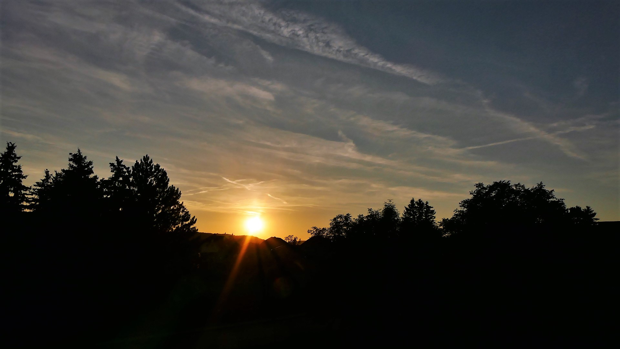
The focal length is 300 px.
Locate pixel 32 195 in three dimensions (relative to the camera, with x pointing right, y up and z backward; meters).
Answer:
(-45.35, -3.40, -48.84)

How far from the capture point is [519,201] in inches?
2484

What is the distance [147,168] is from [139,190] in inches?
114

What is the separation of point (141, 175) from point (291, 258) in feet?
77.3

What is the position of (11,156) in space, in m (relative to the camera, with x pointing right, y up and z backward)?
(-47.49, 2.90, -47.56)

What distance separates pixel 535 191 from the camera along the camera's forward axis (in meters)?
62.2

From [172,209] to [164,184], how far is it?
3.28 metres

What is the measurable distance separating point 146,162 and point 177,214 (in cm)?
734

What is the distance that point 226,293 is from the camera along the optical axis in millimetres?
27703

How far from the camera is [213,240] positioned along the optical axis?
2650 inches

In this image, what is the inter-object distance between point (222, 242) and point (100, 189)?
124ft

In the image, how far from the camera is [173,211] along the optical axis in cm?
3684

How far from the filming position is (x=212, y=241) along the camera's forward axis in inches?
2660

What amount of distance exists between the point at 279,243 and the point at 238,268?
961 inches

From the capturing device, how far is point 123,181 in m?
33.6

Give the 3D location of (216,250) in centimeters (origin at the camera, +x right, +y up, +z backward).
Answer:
(-2106, -1713, -6744)

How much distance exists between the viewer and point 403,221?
13172 millimetres

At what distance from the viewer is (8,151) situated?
156 ft
